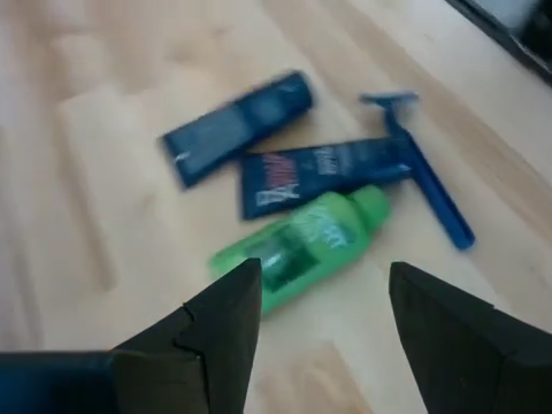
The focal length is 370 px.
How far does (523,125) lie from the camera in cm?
29.5

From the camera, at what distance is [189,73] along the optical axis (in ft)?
1.067

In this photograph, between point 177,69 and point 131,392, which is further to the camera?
point 177,69

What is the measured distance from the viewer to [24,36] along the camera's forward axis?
34.4cm

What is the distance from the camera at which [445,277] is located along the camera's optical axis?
0.246m

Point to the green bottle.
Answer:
[301, 246]

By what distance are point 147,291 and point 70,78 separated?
20.0 centimetres

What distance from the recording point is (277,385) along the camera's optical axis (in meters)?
0.217

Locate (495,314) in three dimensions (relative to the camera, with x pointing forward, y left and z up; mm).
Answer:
(70, -43, -21)

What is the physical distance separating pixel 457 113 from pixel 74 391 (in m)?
0.332

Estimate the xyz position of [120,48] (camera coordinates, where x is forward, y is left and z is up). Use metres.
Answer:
(0.340, 0.139, 0.142)

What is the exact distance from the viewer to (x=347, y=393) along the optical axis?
215 mm

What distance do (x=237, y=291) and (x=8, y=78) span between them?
1.121 ft

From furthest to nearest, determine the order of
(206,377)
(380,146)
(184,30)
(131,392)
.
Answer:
(184,30), (380,146), (206,377), (131,392)

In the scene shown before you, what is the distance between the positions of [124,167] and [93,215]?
42 millimetres

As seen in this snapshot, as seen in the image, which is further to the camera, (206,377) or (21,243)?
(21,243)

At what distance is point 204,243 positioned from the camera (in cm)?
25.8

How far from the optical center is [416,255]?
254 mm
